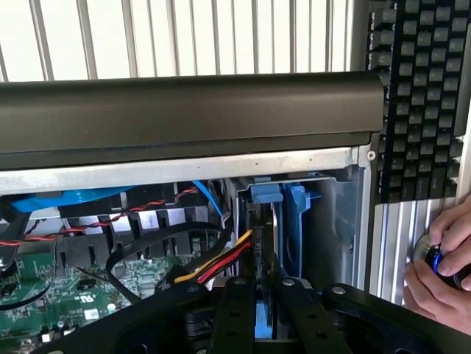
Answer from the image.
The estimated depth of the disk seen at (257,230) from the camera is 17cm.
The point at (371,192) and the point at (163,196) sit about 13cm from each other.
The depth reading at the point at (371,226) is 16cm.
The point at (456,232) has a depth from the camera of 33cm.
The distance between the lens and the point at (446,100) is 31cm.
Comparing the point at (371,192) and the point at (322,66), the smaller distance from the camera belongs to the point at (371,192).
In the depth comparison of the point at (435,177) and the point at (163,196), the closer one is the point at (163,196).
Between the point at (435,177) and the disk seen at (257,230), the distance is 26cm.
